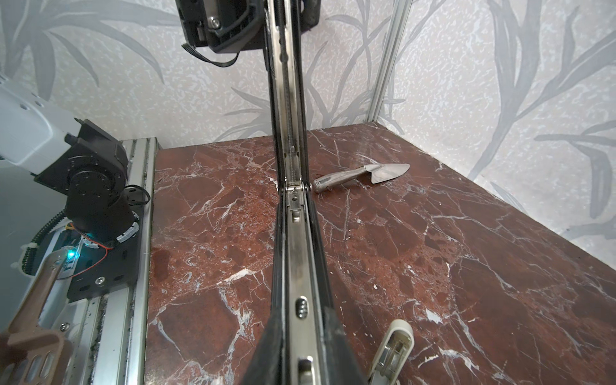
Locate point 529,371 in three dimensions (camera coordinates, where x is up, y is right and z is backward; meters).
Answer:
(-0.194, 0.270, -0.254)

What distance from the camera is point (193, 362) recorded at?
0.769ft

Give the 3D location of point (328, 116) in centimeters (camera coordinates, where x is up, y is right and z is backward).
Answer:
(26.0, 10.0, -77.6)

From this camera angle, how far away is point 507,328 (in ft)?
0.94

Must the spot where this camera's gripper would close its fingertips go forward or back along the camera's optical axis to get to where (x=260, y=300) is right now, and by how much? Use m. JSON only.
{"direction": "forward", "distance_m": 0.194}

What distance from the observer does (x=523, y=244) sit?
0.40 m

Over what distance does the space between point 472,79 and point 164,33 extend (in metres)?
0.74

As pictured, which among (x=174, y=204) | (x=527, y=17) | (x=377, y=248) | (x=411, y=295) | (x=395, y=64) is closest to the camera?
(x=411, y=295)

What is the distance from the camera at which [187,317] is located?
0.872ft

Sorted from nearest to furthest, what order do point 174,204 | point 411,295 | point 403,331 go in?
point 403,331
point 411,295
point 174,204

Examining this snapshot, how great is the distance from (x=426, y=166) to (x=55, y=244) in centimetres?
76.6

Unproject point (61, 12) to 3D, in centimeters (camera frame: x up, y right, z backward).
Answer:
(31.6, -44.3, -40.4)

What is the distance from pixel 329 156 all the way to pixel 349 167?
67mm

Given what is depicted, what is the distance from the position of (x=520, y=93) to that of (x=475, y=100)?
0.09 metres

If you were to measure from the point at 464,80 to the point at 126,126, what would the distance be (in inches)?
34.10

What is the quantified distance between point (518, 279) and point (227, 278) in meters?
0.45

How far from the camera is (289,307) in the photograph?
0.245ft

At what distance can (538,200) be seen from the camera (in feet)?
1.56

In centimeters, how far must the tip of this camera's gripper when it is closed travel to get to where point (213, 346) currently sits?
21.2

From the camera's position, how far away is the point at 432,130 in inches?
25.81

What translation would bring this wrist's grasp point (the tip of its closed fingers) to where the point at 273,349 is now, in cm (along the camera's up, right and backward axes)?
(1.1, -0.6, 3.5)

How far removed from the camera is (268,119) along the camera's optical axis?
68.7cm

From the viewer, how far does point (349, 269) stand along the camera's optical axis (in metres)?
0.33

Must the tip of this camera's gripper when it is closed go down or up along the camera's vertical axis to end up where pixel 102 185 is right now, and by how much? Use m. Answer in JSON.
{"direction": "up", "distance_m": 0.060}

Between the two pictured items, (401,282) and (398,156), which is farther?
(398,156)

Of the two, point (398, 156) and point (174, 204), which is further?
point (398, 156)

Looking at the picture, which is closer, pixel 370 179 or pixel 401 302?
pixel 401 302
